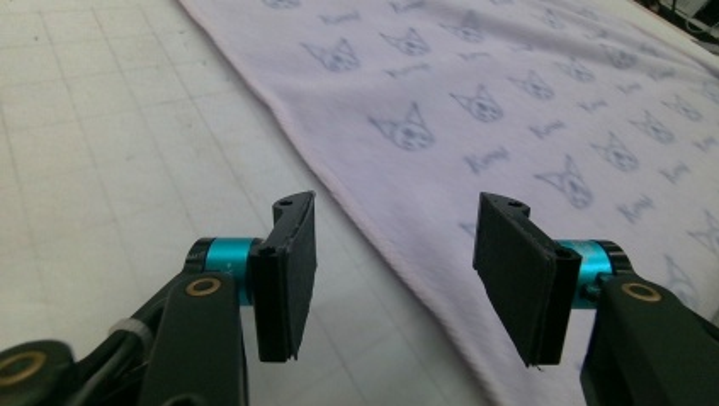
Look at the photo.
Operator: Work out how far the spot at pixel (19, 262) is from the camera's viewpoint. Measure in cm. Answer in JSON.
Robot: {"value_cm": 10.0}
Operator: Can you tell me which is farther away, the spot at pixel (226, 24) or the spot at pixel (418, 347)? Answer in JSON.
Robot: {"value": "spot at pixel (226, 24)"}
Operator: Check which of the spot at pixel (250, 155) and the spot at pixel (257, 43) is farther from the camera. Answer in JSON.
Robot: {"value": "spot at pixel (257, 43)"}
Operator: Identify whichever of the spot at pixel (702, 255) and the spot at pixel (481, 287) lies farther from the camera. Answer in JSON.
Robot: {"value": "spot at pixel (702, 255)"}
